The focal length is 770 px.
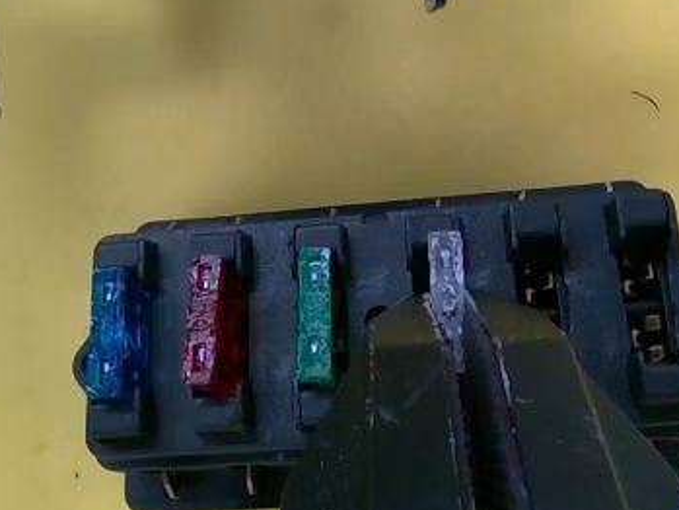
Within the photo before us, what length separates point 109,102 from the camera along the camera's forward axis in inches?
6.24

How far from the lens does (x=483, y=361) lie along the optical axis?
0.078 metres

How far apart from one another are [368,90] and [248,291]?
5.4 cm

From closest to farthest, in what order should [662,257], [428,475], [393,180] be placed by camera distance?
[428,475], [662,257], [393,180]

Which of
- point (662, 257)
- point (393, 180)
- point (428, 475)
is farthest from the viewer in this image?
point (393, 180)

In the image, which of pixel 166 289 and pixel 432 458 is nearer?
pixel 432 458

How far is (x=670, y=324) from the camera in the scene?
10.7cm

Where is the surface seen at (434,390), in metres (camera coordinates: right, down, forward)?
(0.009, 0.013, 0.070)

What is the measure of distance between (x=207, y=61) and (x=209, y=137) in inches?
0.66

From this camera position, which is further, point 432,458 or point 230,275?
point 230,275

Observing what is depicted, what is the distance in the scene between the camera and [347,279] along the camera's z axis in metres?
0.119

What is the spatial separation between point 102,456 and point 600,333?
0.249 feet

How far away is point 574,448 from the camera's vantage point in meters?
0.065

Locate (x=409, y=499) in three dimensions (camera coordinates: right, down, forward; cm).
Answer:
(0.6, 1.9, 6.0)

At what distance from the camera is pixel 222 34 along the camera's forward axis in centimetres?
16.0

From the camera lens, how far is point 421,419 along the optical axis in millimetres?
67

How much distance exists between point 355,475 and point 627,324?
62 millimetres

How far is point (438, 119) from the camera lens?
149mm

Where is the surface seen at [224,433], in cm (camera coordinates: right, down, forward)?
(-1.7, 2.6, 11.2)

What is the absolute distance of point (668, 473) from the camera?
0.212 feet

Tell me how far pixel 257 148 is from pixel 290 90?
0.014 m
